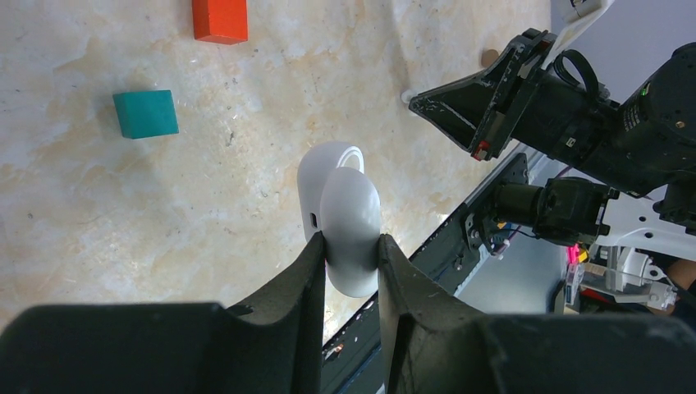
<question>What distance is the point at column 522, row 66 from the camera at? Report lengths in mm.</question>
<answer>Approximately 259 mm</answer>
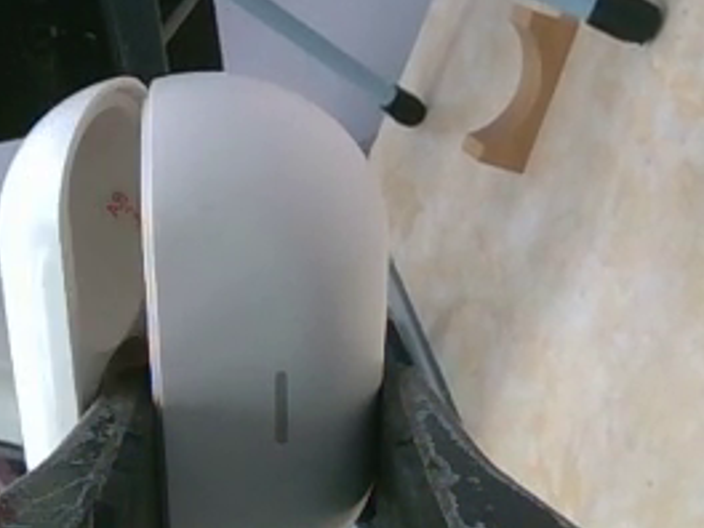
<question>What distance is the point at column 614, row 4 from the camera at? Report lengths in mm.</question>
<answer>Approximately 470 mm</answer>
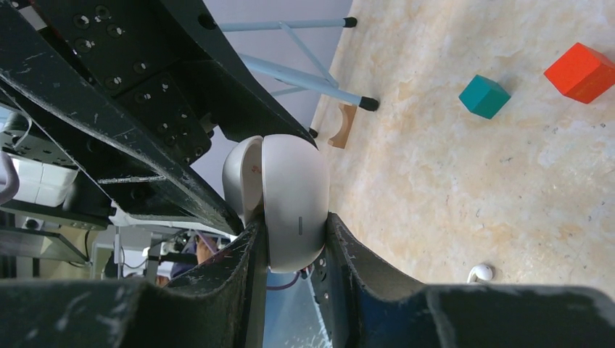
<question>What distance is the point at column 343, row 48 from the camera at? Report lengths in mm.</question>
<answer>Approximately 648 mm</answer>
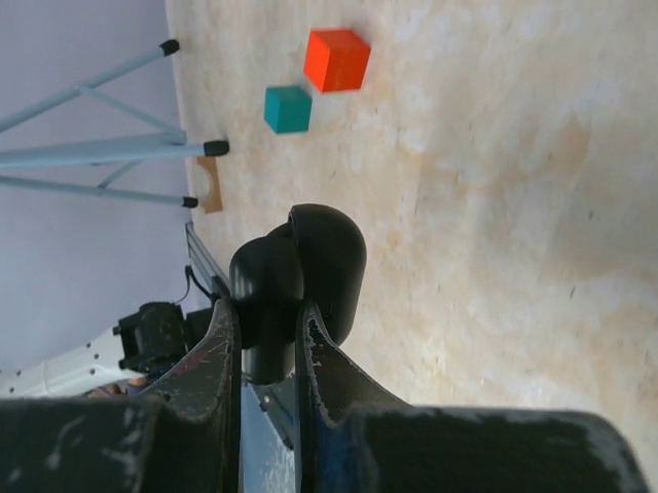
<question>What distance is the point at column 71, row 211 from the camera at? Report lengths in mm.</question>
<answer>Approximately 733 mm</answer>
